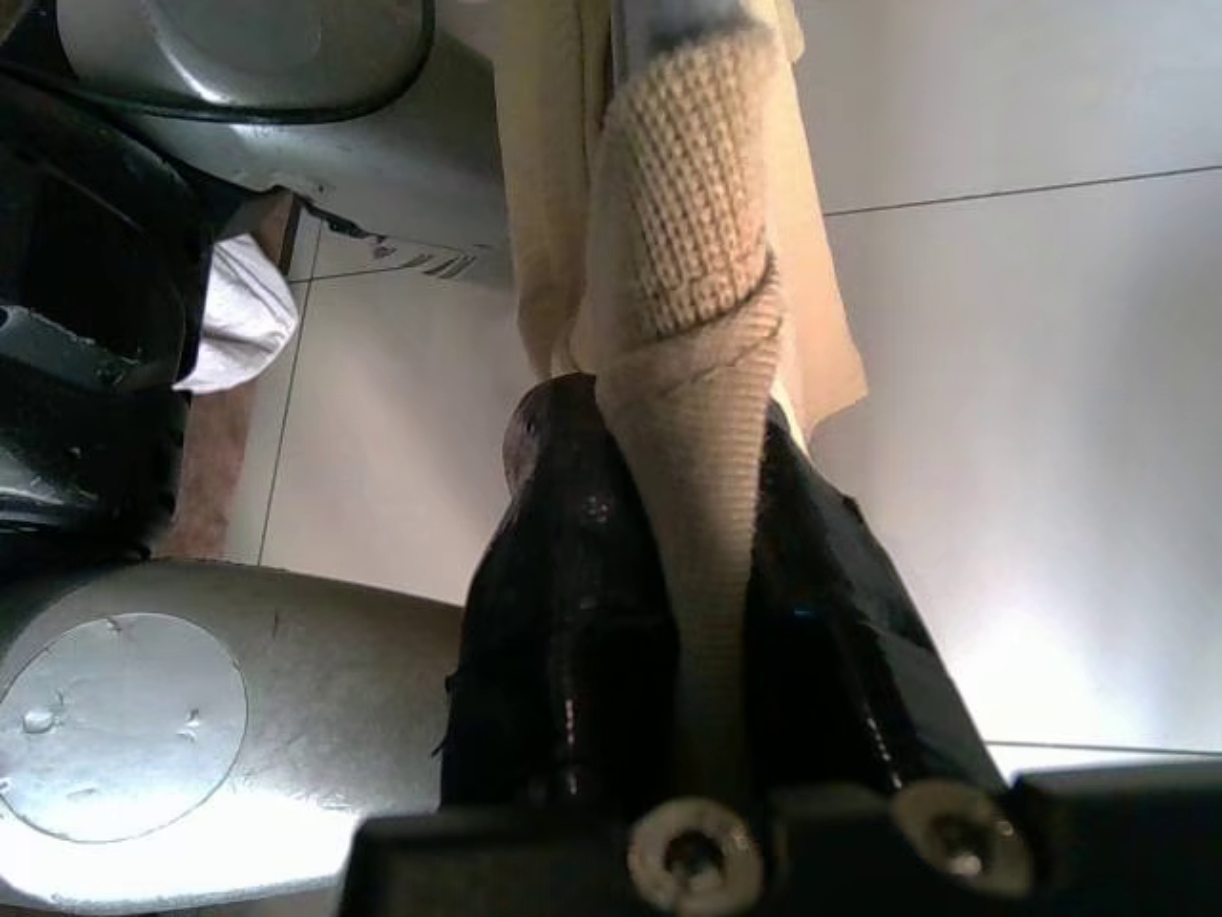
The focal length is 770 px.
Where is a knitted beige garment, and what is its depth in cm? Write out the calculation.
Position in the image: (684, 306)
Edges: (603, 414), (766, 409)
Apparent size = sqrt((766 - 603)^2 + (414 - 409)^2) = 163 px
Physical size ≈ 1.3 cm
Distance = focal length * physical size / apparent size = 770 * 1.3 / 163 = 6.1 cm
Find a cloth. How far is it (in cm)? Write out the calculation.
Position in the image: (249, 306)
Edges: (227, 388), (264, 255)
Apparent size = sqrt((264 - 227)^2 + (388 - 255)^2) = 138 px
Physical size ≈ 16.1 cm
Distance = focal length * physical size / apparent size = 770 * 16.1 / 138 = 89.8 cm
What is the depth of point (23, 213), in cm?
20.2
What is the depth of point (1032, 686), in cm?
62.3
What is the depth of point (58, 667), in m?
0.17
